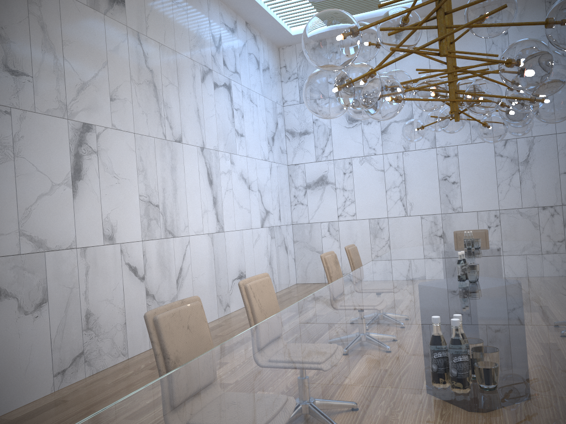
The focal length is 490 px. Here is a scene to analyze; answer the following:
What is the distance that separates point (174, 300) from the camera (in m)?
6.15

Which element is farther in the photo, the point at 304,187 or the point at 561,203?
the point at 304,187

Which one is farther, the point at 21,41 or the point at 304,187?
the point at 304,187

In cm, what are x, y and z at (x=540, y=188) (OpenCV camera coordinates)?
(452, -41, 861)

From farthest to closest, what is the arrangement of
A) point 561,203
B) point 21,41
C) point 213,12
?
point 561,203 → point 213,12 → point 21,41

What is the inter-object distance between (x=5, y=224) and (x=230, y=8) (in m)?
5.72

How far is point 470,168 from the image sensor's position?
9.02 meters

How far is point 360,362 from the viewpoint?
1806 mm

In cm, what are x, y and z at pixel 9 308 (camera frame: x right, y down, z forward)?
(-223, 79, 400)

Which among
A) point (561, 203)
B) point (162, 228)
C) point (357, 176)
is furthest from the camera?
point (357, 176)

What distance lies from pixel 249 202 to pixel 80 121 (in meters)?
3.87

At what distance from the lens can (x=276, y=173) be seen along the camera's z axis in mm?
9703

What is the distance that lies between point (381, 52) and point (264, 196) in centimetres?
366

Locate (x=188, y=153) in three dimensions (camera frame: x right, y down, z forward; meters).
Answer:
(-1.30, -0.81, 6.72)

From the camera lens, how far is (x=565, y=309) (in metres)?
2.41

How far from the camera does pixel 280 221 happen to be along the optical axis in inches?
382

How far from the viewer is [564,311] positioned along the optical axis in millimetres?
2366

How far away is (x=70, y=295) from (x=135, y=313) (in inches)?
38.7

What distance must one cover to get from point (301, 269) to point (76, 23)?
21.7 feet

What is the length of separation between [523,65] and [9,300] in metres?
4.08

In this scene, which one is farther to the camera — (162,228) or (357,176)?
(357,176)

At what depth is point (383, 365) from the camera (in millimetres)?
1747

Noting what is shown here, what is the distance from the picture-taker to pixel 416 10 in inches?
353
